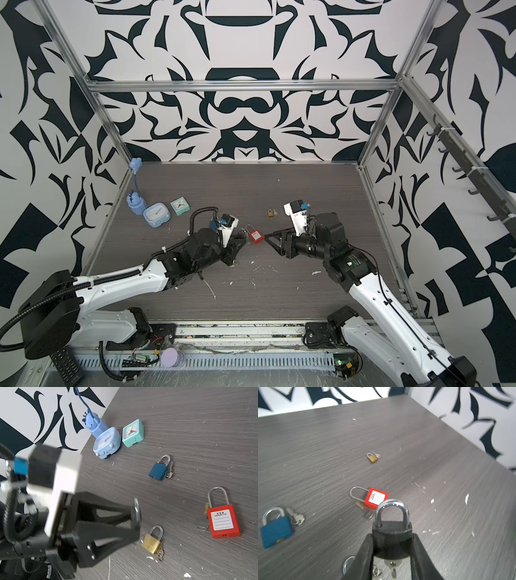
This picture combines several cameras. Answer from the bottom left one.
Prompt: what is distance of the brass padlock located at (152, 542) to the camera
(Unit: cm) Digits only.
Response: 34.6

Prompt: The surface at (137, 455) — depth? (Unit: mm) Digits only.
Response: 514

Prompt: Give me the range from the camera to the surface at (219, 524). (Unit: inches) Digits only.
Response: 11.3

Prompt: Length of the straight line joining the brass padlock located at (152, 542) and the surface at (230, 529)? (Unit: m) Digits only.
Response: 0.137

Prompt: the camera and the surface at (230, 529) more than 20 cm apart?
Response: yes

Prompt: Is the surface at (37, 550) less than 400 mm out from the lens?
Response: yes

